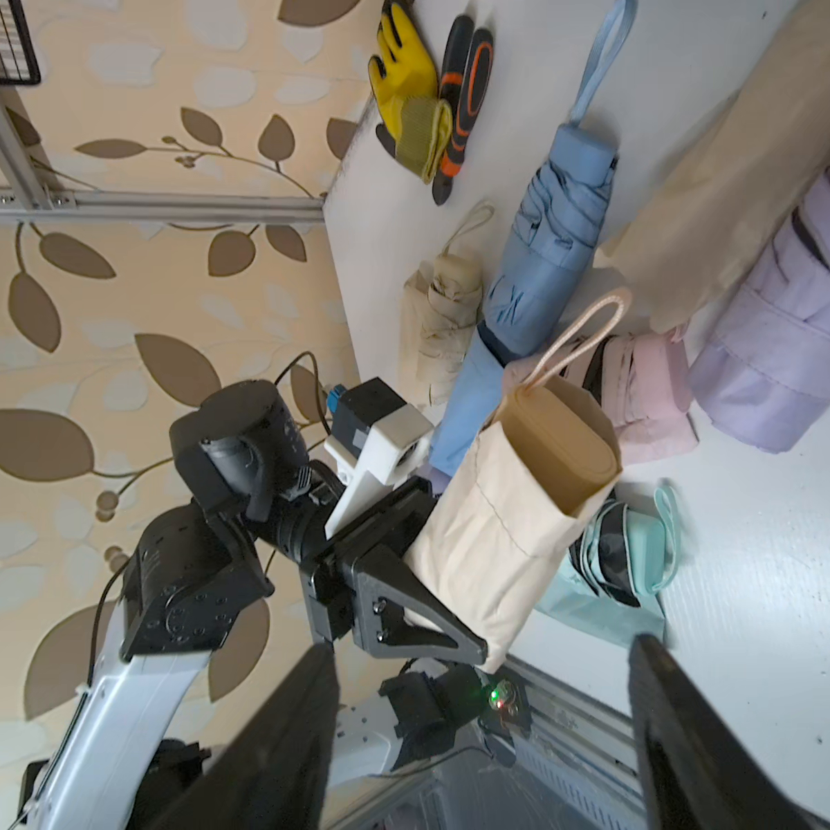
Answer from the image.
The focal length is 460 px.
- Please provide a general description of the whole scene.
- Several folded umbrellas in pastel and beige colours lie on a white surface, along with a work glove and hand tools. A black and white robotic arm reaches in from the side and grips a cream fabric pouch. Behind it is wallpaper with a brown leaf pattern.
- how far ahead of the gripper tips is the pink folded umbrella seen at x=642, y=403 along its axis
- approx. 22.1 centimetres
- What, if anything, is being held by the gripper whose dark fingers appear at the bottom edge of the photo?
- That gripper does not appear to be holding anything.
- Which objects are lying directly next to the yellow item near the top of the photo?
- Tools with black and orange handles are lying next to the yellow glove.
